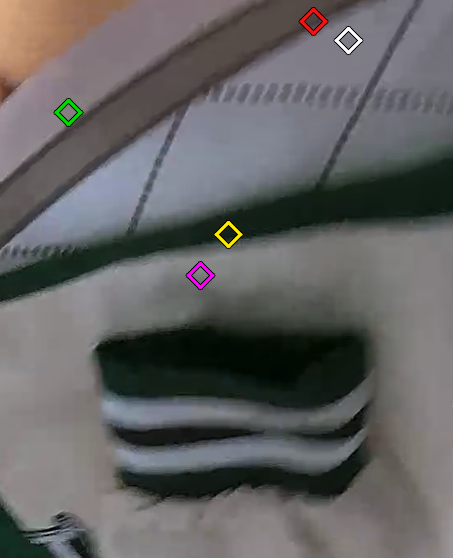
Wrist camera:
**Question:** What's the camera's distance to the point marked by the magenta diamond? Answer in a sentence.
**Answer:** I'd estimate 18.4 cm.

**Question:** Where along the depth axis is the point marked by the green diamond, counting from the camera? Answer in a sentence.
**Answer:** Its depth is about 17.0 cm.

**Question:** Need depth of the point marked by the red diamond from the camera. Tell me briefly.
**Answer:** Approximately 14.9 cm.

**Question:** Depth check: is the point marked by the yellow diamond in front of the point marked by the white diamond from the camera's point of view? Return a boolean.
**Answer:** false

